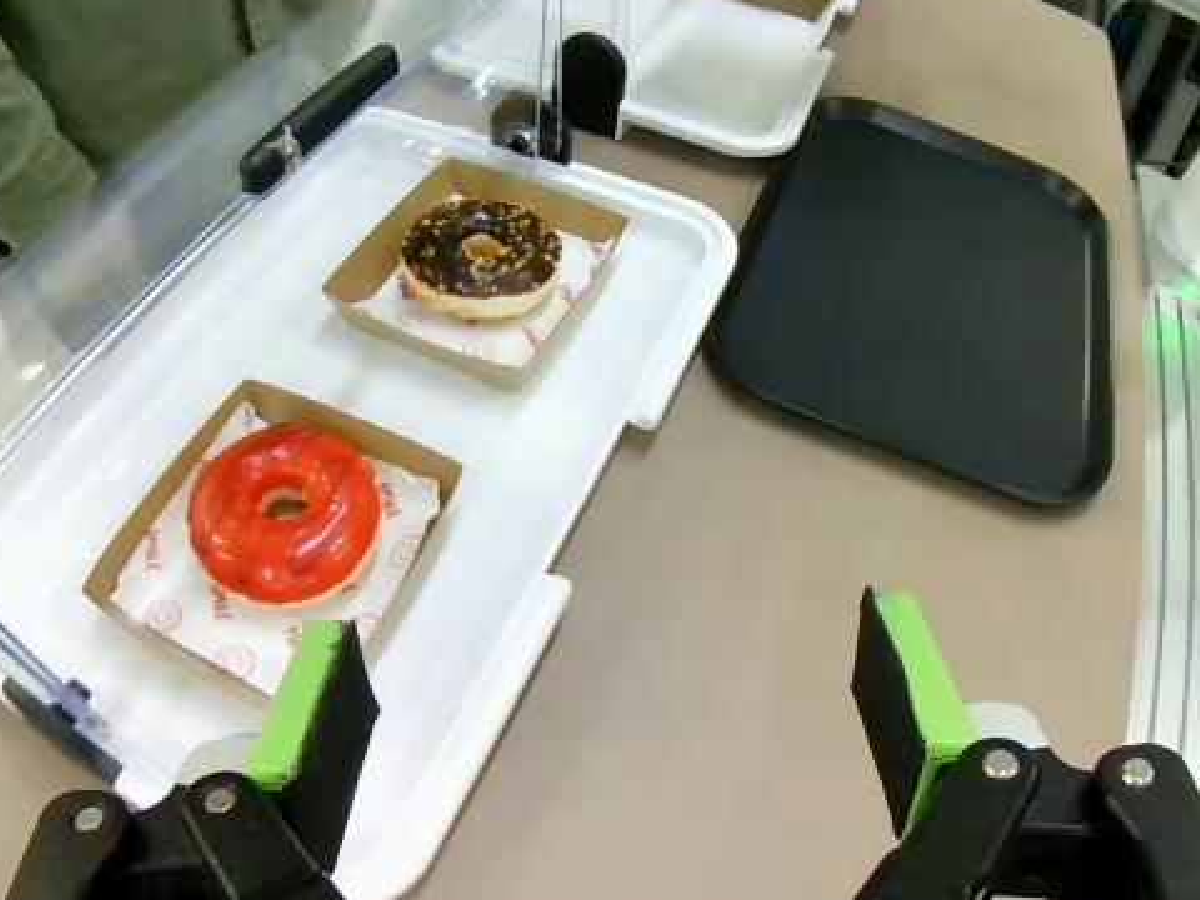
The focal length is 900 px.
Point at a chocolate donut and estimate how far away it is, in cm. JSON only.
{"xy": [478, 258], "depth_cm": 51.7}
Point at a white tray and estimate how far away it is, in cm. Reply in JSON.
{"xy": [461, 641], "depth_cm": 40.1}
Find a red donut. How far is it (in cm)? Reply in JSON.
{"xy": [268, 553], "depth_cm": 38.7}
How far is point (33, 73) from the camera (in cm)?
53.9
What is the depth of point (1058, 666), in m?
0.405
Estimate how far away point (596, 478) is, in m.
0.452
